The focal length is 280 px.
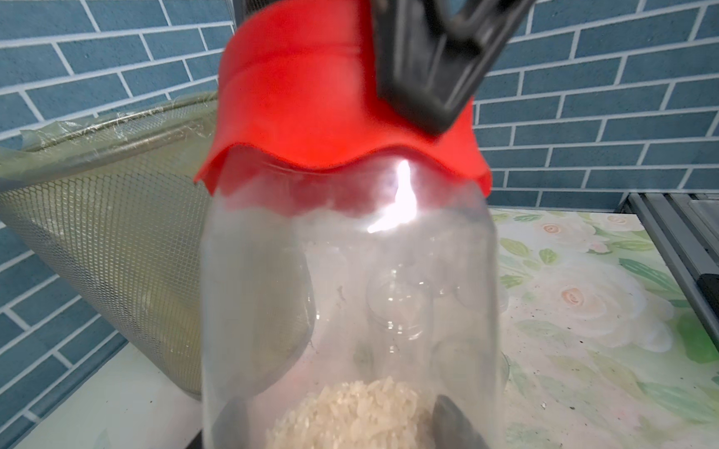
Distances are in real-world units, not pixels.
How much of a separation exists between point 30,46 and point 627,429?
2.475 ft

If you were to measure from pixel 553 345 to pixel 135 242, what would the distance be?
0.43 meters

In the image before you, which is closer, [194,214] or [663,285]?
[194,214]

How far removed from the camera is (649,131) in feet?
1.63

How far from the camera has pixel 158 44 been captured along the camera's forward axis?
47.0cm

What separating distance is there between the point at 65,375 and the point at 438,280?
577 mm

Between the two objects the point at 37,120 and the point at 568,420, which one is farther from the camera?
the point at 37,120

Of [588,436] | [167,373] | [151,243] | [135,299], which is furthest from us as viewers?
[167,373]

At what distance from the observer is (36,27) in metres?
0.34

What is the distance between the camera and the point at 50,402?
351 mm

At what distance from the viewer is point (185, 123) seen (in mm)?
178

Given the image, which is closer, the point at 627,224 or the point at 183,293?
the point at 183,293

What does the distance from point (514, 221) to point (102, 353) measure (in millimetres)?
735

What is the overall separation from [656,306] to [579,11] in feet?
1.30

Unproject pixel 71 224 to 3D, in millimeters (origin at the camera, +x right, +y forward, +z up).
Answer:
(-202, 181, 1)

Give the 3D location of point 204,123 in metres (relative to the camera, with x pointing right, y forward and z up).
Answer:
(-0.106, 0.186, 0.063)

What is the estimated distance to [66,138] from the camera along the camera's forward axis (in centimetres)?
29.3

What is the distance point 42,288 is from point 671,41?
0.93 meters

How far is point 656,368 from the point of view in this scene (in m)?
0.30

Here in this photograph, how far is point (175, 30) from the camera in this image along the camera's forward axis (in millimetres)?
495

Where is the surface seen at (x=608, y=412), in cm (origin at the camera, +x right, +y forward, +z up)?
(23.2, 27.2, -16.5)

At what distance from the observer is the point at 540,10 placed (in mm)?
471

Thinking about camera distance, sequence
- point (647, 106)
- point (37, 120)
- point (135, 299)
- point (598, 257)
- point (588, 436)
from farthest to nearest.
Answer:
point (647, 106) > point (598, 257) > point (37, 120) > point (588, 436) > point (135, 299)
